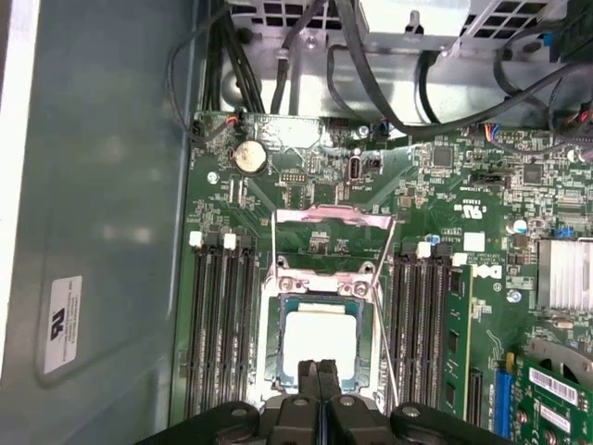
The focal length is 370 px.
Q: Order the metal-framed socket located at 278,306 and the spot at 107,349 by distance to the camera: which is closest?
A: The metal-framed socket located at 278,306 and the spot at 107,349 differ in depth, and the closer of them is the spot at 107,349.
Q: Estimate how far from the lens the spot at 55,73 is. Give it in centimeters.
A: The distance between the lens and the spot at 55,73 is 11.2 cm.
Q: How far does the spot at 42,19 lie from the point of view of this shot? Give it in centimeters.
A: The distance from the camera to the spot at 42,19 is 10.5 cm.
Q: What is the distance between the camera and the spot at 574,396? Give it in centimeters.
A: Looking through the camera, the spot at 574,396 is about 17.0 cm away.
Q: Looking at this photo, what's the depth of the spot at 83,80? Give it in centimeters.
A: From the lens, the spot at 83,80 is about 12.8 cm away.
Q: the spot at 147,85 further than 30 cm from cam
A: No.
